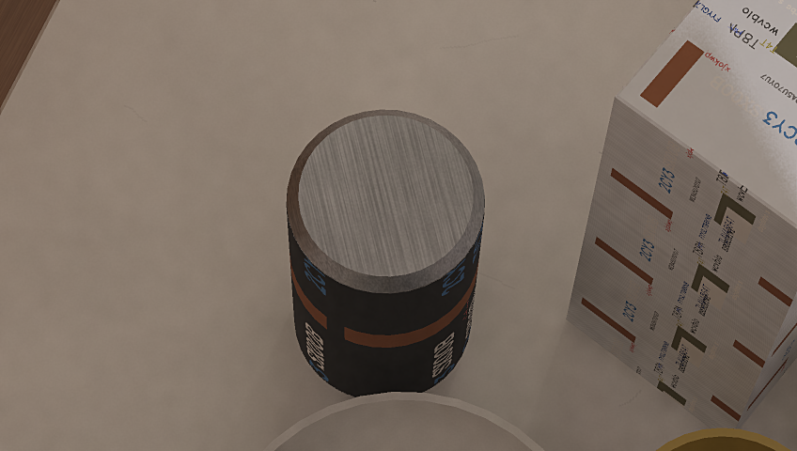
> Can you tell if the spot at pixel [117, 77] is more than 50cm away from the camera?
yes
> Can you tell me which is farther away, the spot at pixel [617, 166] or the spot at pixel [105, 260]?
the spot at pixel [105, 260]
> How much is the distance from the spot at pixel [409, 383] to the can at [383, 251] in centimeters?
10.2cm
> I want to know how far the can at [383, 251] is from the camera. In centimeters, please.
83.5cm
